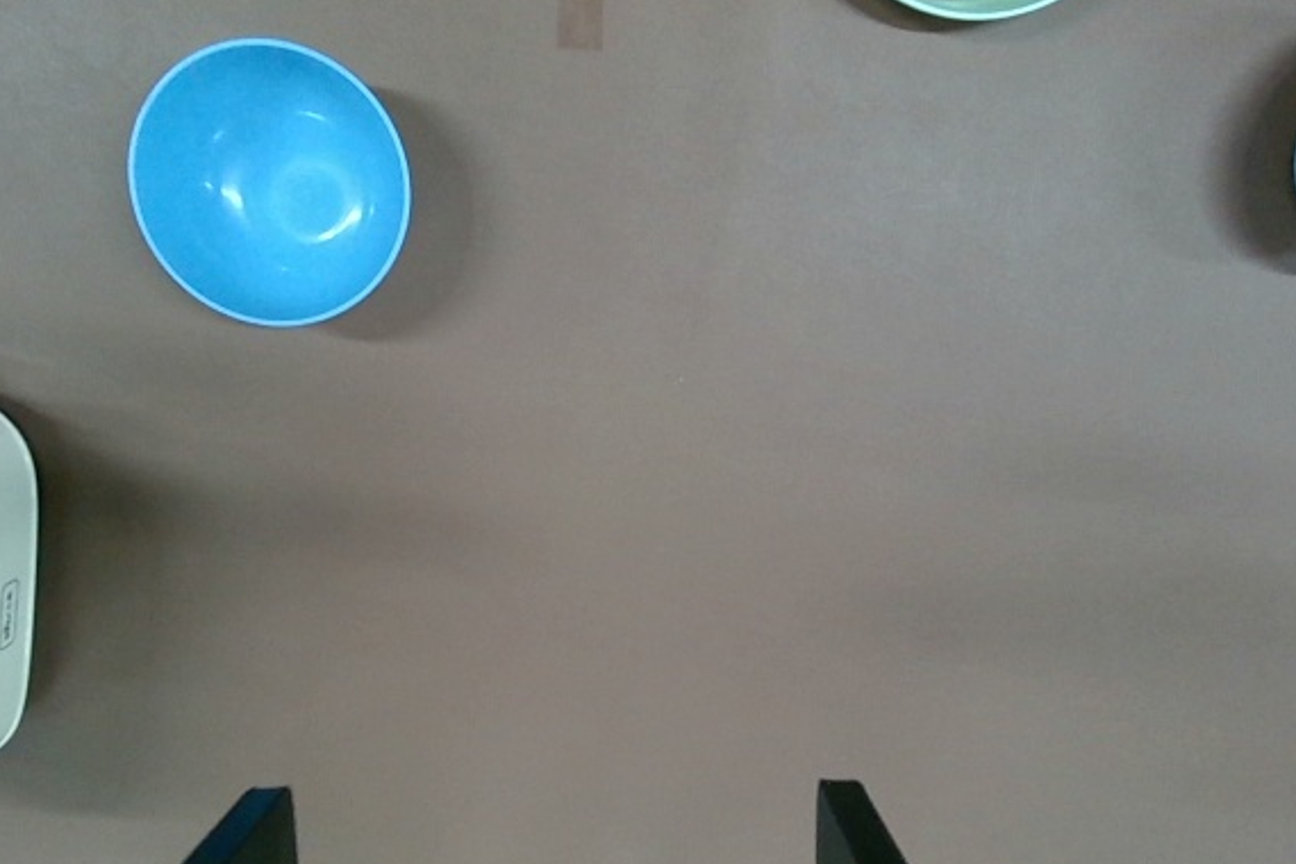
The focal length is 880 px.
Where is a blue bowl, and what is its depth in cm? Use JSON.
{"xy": [269, 162], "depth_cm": 46.1}
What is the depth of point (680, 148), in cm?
48.3
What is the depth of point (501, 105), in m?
0.473
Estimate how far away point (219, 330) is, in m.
0.495
